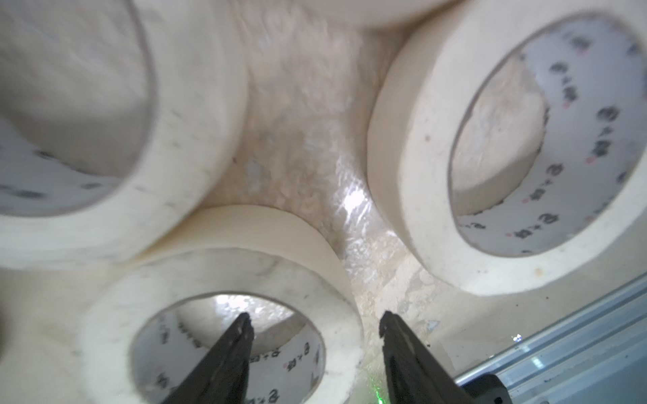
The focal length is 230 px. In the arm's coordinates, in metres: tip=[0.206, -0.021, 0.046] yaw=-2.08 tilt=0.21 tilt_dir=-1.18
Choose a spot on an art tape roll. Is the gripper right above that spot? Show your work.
Art tape roll: at (506, 248)
Going straight down, the gripper lands at: (321, 330)
Error right in the picture: about 0.084 m
Error up in the picture: about 0.028 m
Picture right, in the arm's axes = (cos(yaw), sin(yaw)) = (cos(-2.08), sin(-2.08)) = (-0.487, -0.873)
Picture up, in the arm's axes = (-sin(yaw), cos(yaw)) = (0.873, -0.487)
Move = error right * picture right + error up * picture up = 0.084 * (-0.487, -0.873) + 0.028 * (0.873, -0.487) = (-0.016, -0.087) m
Target = tip + move = (0.206, -0.021) + (-0.016, -0.087) = (0.190, -0.108) m
Length of the move = sqrt((-0.016)^2 + (-0.087)^2) = 0.088 m
Lined up (within 0.02 m)? 0.088 >= 0.02, so no
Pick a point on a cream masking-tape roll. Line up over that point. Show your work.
Cream masking-tape roll: at (79, 219)
Going straight down, the gripper lands at: (321, 330)
Error right in the picture: about -0.075 m
Error up in the picture: about 0.051 m
Picture right, in the arm's axes = (cos(yaw), sin(yaw)) = (cos(-2.08), sin(-2.08)) = (-0.487, -0.873)
Picture up, in the arm's axes = (-sin(yaw), cos(yaw)) = (0.873, -0.487)
Move = error right * picture right + error up * picture up = -0.075 * (-0.487, -0.873) + 0.051 * (0.873, -0.487) = (0.081, 0.041) m
Target = tip + move = (0.206, -0.021) + (0.081, 0.041) = (0.287, 0.020) m
Length of the move = sqrt(0.081^2 + 0.041^2) = 0.091 m
Already lined up (within 0.02 m)? 0.091 >= 0.02, so no
